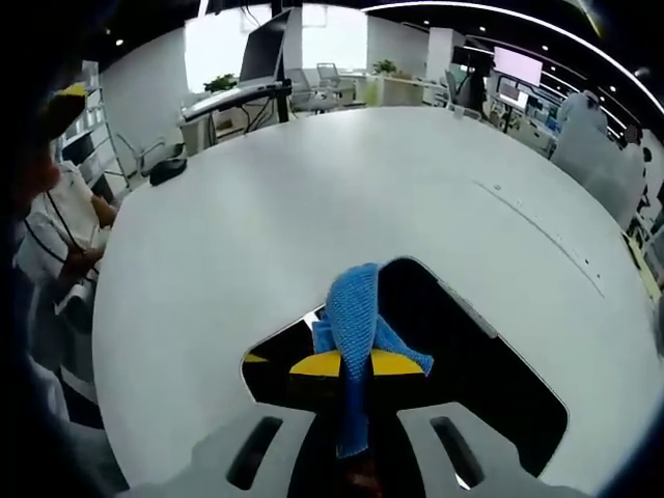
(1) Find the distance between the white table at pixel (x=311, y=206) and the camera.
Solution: about 23.4 centimetres
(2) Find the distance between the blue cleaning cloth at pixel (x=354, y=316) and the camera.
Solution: about 11.0 centimetres
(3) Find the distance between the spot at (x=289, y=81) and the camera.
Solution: about 54.2 centimetres
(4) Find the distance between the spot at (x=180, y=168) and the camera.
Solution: about 32.6 centimetres
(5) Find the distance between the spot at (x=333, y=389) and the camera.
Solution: about 7.0 centimetres
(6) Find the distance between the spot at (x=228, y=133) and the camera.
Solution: about 283.1 centimetres
